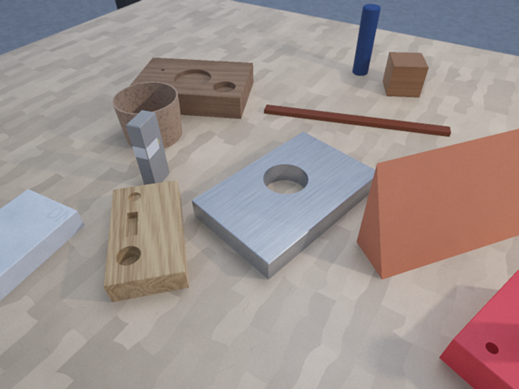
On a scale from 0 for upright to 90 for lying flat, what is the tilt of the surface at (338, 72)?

90°

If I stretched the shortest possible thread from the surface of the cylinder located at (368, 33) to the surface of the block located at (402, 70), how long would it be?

2.3 cm

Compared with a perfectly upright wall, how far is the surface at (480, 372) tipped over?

0°

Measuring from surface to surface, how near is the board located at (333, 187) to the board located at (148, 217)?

0.9 cm

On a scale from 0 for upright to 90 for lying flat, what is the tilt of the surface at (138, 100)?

3°

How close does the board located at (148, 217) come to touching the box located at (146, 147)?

1.3 cm

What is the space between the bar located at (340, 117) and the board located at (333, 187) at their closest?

5.0 cm

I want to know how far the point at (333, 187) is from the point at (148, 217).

14.3 cm

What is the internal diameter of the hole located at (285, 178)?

3.7 cm

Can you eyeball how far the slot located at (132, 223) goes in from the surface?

0.6 cm

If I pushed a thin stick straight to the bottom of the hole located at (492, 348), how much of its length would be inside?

0.6 cm

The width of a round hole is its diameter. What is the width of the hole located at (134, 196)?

1.0 cm

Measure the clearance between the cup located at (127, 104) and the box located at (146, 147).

2.9 cm

